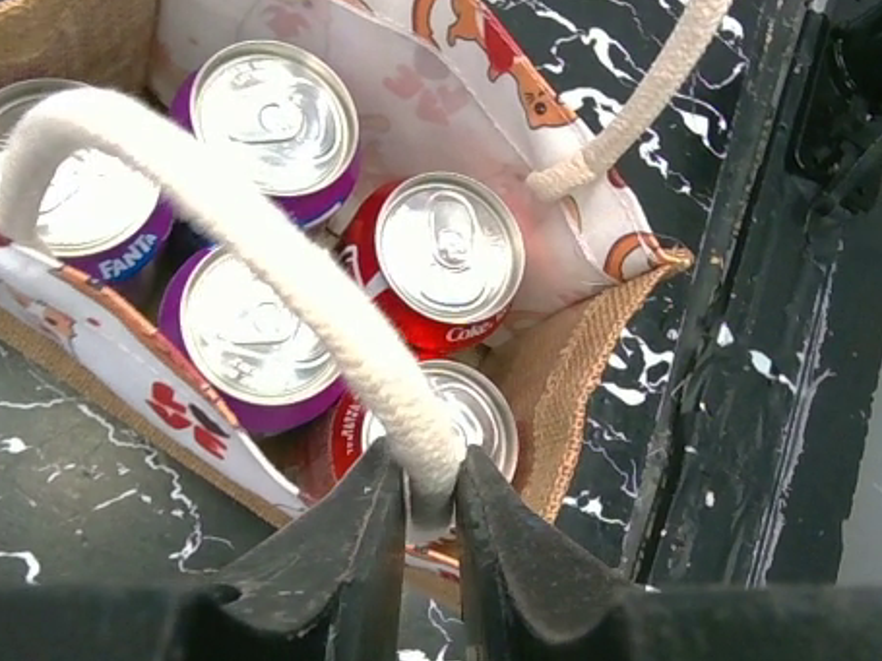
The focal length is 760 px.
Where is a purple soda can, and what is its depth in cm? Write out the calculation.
Location: (251, 347)
Edges: (184, 266), (309, 419)
Apparent span = √((309 - 184)² + (419 - 266)²) = 198 px
True span ≈ 6.0 cm
Depth = focal length × true span / apparent span = 760 × 6.0 / 198 = 23.0 cm
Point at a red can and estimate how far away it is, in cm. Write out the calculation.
Location: (433, 243)
Edges: (383, 187), (499, 324)
Apparent span = √((499 - 383)² + (324 - 187)²) = 180 px
True span ≈ 6.1 cm
Depth = focal length × true span / apparent span = 760 × 6.1 / 180 = 25.8 cm
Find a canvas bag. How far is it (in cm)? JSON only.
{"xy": [126, 14], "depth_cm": 24.2}
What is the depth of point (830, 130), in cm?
48.7
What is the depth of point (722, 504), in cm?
41.9
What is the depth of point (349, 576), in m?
0.083
